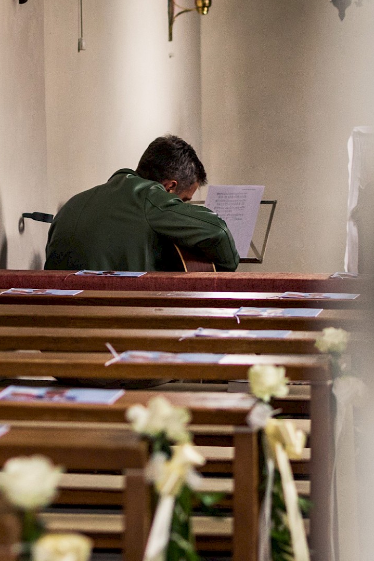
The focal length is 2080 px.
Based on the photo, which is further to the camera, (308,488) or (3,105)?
(3,105)

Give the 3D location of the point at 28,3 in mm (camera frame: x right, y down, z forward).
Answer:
(-692, -1210, 9043)

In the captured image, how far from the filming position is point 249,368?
3.92 meters

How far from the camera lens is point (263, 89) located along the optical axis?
20.2 metres

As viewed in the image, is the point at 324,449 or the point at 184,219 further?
the point at 184,219

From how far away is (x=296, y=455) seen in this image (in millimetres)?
3294

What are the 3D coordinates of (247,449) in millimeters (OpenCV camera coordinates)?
(91, 256, 3146)

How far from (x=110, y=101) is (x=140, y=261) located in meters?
4.74

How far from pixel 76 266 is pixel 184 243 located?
18.2 inches

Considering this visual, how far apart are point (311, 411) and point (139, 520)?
3.57 ft

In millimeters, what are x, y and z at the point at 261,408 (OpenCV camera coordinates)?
(117, 200, 3233)

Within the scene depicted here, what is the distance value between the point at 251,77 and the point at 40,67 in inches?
423

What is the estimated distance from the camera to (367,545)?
7.78 ft

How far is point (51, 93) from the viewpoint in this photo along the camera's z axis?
33.9 ft

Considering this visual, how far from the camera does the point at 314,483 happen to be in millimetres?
3895

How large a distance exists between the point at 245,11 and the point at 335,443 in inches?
624

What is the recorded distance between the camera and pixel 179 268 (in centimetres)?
848

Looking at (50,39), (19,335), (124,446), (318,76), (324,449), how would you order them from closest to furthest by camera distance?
(124,446), (324,449), (19,335), (50,39), (318,76)

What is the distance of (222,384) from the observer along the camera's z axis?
645 centimetres

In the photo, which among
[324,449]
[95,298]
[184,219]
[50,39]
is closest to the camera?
[324,449]

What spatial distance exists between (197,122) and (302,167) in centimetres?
152

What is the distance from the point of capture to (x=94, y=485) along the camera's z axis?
4210mm

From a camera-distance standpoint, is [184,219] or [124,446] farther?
[184,219]
